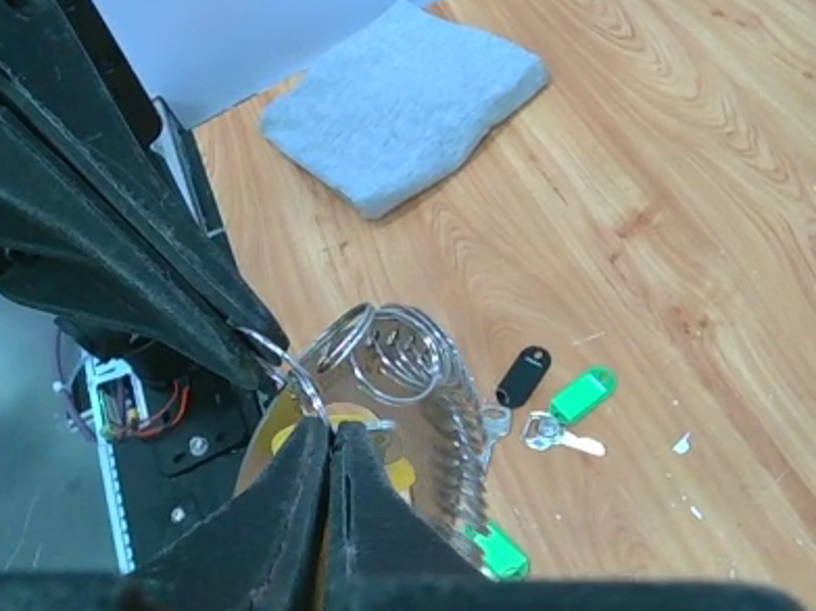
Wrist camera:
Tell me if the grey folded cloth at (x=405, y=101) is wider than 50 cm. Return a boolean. False
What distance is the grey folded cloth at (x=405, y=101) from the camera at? 67.4 cm.
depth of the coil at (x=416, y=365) 19.0 cm.
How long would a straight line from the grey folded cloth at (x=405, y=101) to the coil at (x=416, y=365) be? 52.5 cm.
